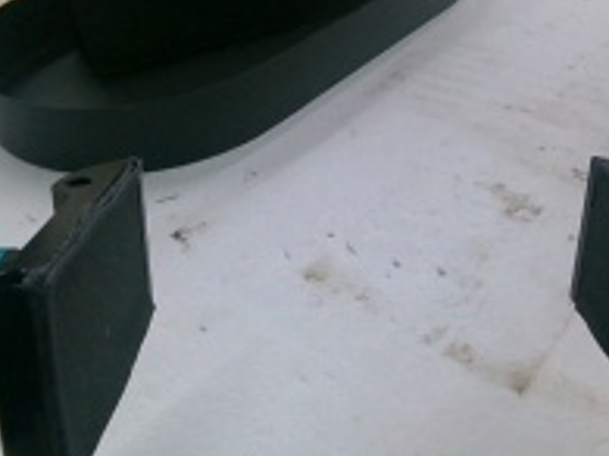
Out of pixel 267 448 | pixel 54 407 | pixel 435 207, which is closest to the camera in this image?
pixel 54 407

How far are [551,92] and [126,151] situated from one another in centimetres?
18.1

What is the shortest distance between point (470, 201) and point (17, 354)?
7.45 inches

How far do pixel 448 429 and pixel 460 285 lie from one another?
5.1cm

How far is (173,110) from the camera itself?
249 mm

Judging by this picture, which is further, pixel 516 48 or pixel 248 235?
pixel 516 48

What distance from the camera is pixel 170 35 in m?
0.325

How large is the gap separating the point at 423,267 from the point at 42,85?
0.213 m

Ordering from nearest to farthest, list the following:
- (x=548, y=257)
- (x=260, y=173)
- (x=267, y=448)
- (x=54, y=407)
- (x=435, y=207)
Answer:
(x=54, y=407) → (x=267, y=448) → (x=548, y=257) → (x=435, y=207) → (x=260, y=173)

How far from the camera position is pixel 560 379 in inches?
7.13

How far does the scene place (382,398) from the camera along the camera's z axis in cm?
18.1

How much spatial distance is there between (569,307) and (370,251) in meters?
0.063

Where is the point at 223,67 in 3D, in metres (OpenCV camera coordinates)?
(-0.040, -0.079, 0.328)

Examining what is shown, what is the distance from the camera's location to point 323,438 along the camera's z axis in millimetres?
172

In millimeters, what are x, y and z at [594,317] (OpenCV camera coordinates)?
(45, 14, 106)

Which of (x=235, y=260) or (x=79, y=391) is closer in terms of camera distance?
(x=79, y=391)

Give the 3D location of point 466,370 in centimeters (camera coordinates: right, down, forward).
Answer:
(4.4, 3.8, 18.5)

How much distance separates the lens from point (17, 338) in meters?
0.073

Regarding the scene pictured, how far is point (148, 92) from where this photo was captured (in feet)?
1.020

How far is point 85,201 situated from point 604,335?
7.7 centimetres

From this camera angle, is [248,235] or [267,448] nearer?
[267,448]

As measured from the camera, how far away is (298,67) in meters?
0.278

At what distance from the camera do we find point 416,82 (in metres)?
0.304
